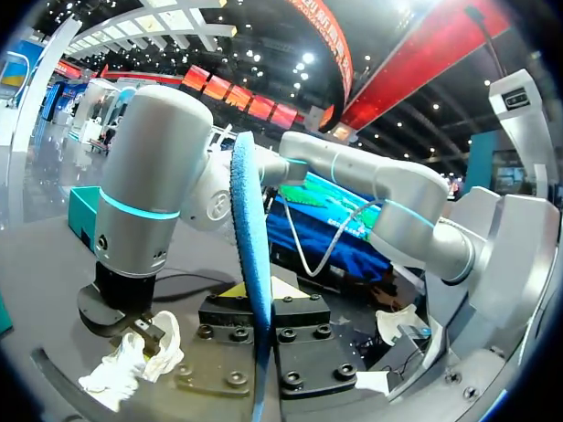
Prompt: How far does point column 351, row 352 lie from the point of view of this shot? Measure in metres.
Response: Point column 351, row 352 sits 1.45 m from the camera.

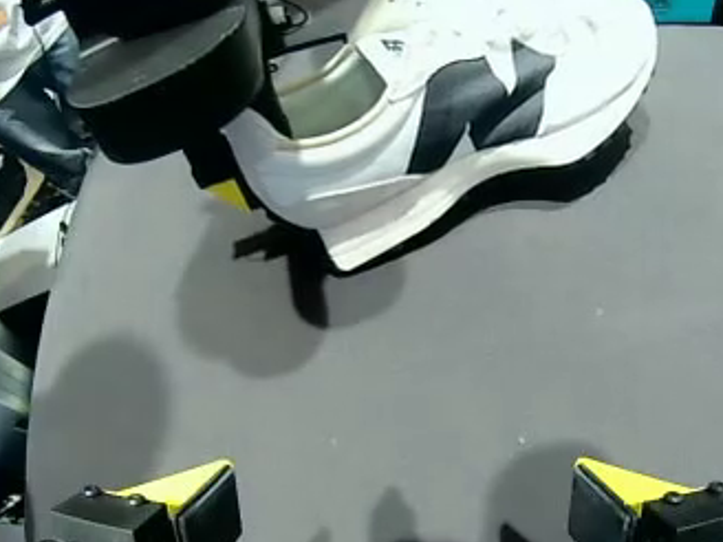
Prompt: How far does point column 91, row 364 lie from the point of view of this shot? Measure in metres.
Response: Point column 91, row 364 sits 0.31 m from the camera.

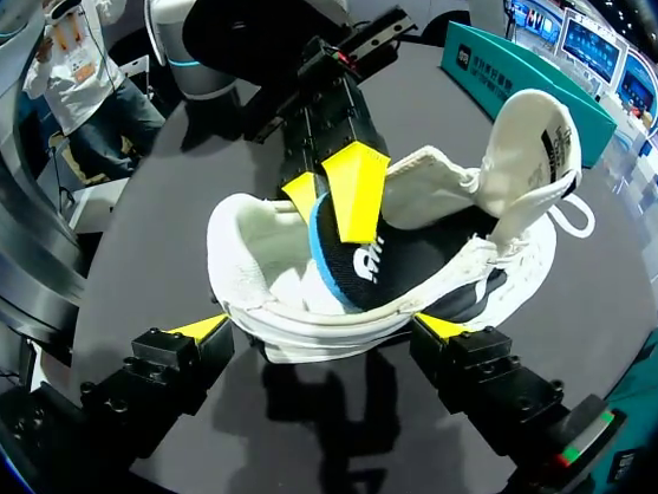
Prompt: How far does point column 327, row 111 lie from the point of view of this shot? Measure in metres.
Response: Point column 327, row 111 sits 0.11 m from the camera.

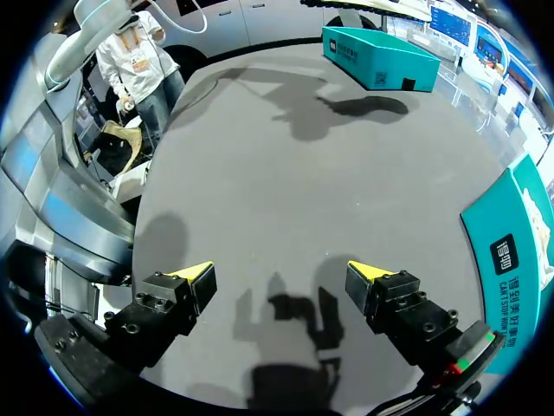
Prompt: How far does point column 273, row 105 lie from the point of view of this shot? Measure in metres.
Response: Point column 273, row 105 sits 0.41 m from the camera.

